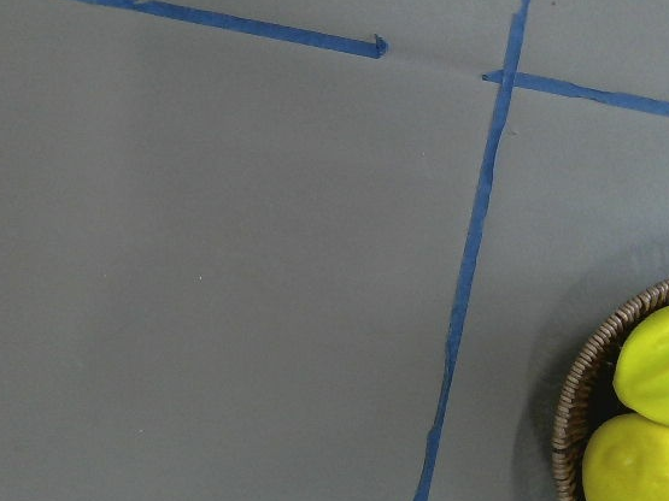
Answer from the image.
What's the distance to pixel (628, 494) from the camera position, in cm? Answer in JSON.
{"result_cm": 32.2}
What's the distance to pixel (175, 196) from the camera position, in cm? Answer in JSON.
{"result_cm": 38.8}
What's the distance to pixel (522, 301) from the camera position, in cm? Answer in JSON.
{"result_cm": 39.3}
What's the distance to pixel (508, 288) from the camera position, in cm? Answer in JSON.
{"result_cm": 39.3}
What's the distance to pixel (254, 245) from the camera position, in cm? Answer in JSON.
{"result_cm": 38.9}
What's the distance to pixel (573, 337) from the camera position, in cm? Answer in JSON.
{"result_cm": 39.3}
